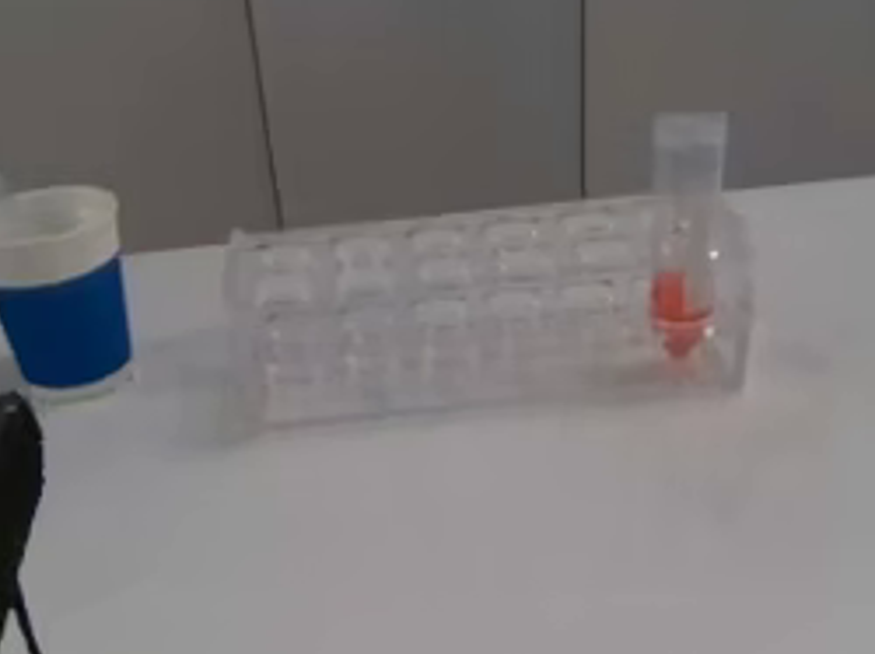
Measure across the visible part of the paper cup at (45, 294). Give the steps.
Actual size ≈ 10.7 cm
Opposite edges: (35, 189), (55, 391)
Size in the image = √((55 − 35)² + (391 − 189)²) = 203 px
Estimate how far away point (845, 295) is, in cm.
59.1
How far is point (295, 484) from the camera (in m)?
0.500
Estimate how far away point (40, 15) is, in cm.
123.9
